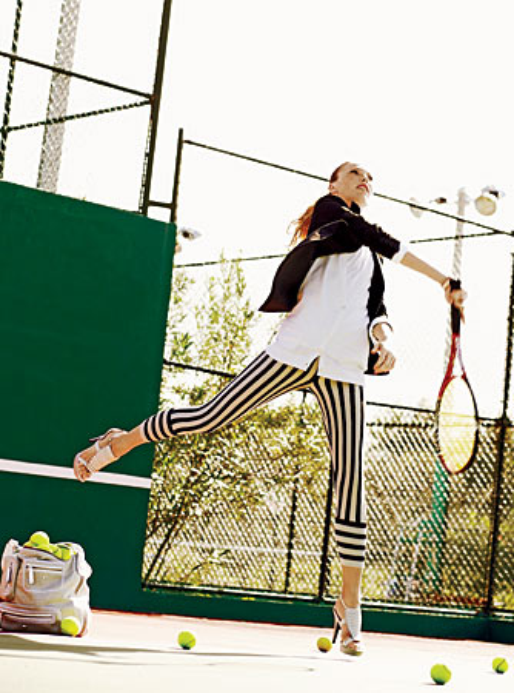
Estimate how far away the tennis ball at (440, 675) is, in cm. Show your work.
Edges: (440, 663), (440, 685)
Actual size ≈ 7.5 cm
Size in the image = 685 − 663 = 22 px
Focal length ≈ 1270 px
Depth = focal length × actual size / size in the image = 1270 × 7.5 / 22 = 433.0 cm
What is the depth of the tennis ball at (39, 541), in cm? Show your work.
Edges: (26, 542), (49, 542)
Actual size ≈ 8.8 cm
Size in the image = 49 − 26 = 23 px
Depth = focal length × actual size / size in the image = 1270 × 8.8 / 23 = 485.9 cm
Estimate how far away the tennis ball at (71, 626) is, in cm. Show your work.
Edges: (70, 616), (70, 636)
Actual size ≈ 7.6 cm
Size in the image = 636 − 616 = 20 px
Depth = focal length × actual size / size in the image = 1270 × 7.6 / 20 = 482.6 cm
